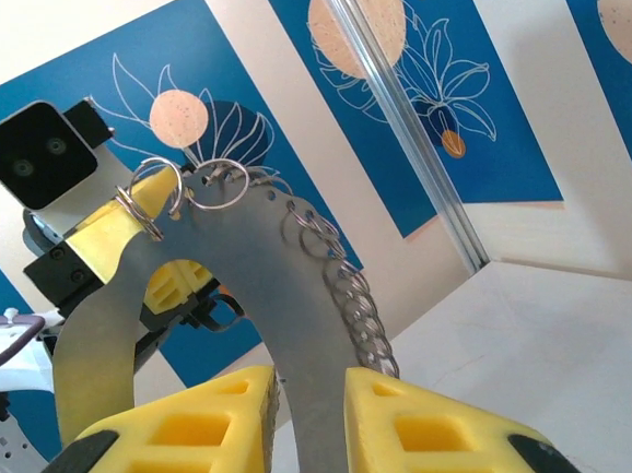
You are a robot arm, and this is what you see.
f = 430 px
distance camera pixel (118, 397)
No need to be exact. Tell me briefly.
Looks like 5 inches.

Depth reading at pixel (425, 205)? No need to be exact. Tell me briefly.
About 37 inches from the camera.

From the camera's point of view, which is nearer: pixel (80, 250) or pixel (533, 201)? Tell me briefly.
The nearer one is pixel (80, 250).

